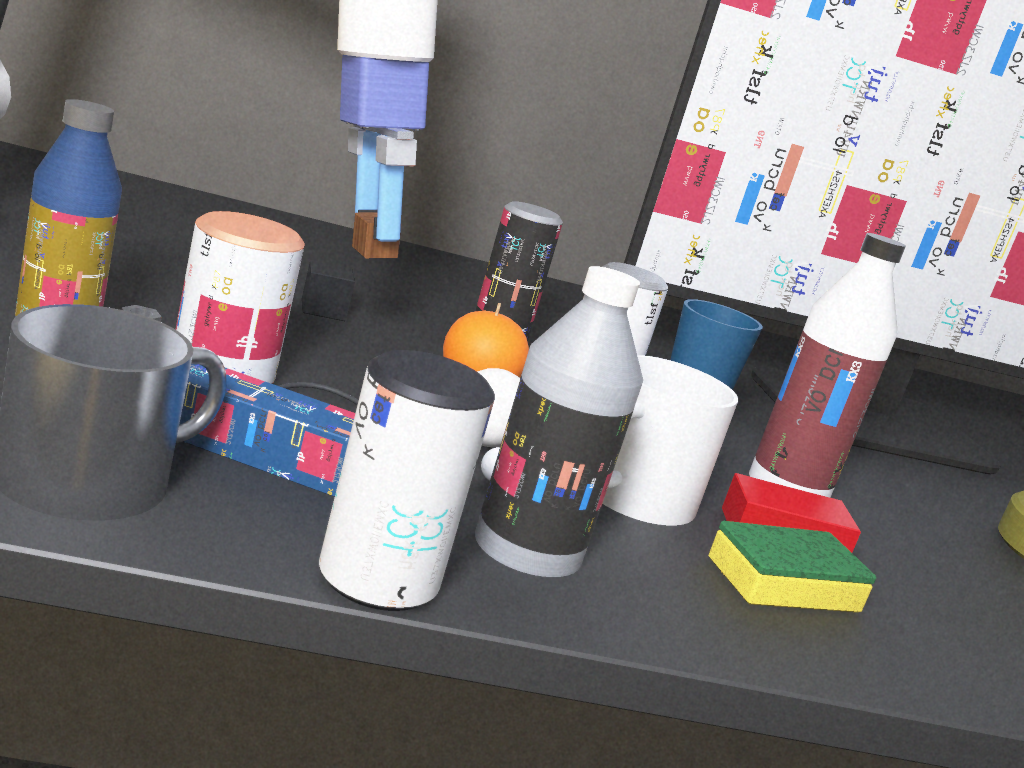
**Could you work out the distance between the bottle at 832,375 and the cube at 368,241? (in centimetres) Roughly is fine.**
37

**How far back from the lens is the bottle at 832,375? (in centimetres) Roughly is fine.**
85

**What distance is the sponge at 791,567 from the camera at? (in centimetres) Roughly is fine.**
70

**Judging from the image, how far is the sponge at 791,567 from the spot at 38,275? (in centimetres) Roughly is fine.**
52

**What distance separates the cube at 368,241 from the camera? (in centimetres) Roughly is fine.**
88

